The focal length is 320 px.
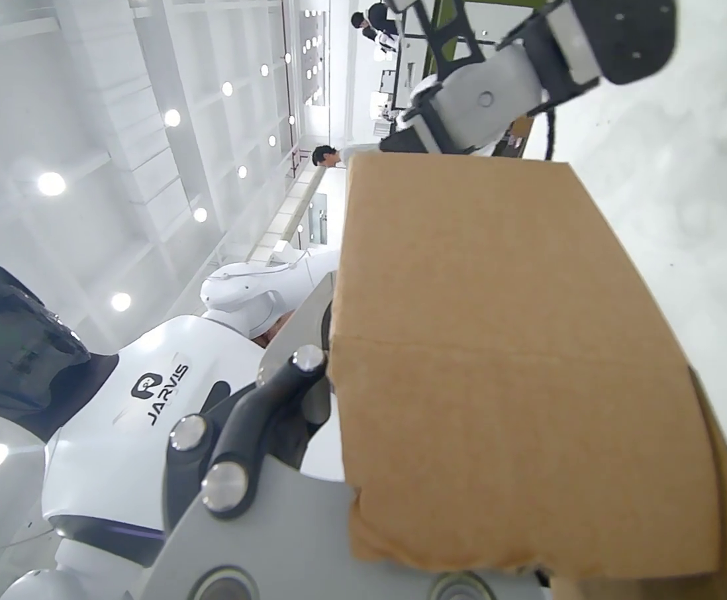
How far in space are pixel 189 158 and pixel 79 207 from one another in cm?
176.6

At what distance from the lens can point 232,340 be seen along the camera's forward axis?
1.467 feet

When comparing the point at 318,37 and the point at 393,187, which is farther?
the point at 318,37

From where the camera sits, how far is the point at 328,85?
5998 millimetres

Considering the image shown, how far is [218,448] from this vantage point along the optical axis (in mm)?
64

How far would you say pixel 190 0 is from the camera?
3.757 meters

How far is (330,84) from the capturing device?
5956 millimetres

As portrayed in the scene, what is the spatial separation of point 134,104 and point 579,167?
16.950ft

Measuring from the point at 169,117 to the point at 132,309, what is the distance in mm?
2886

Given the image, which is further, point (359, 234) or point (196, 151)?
point (196, 151)

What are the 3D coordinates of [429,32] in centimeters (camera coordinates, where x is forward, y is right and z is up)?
(20.8, 4.9, 20.0)

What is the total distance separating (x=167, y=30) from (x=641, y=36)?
18.403 ft

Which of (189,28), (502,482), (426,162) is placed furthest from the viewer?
(189,28)

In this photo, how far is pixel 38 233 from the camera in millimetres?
3052

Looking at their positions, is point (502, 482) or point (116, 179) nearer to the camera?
point (502, 482)

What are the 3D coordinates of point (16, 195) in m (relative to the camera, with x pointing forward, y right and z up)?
(2.741, -3.495, 1.021)

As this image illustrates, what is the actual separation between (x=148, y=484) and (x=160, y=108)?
5568mm

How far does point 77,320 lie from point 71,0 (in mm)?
3603

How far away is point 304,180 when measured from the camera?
661.1 cm

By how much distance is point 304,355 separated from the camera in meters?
0.087

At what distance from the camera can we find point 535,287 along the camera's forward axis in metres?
0.070

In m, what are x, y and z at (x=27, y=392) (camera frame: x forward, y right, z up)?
(0.372, -0.426, -0.120)

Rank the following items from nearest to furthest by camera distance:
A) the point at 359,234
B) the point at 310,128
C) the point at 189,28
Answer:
the point at 359,234 → the point at 189,28 → the point at 310,128
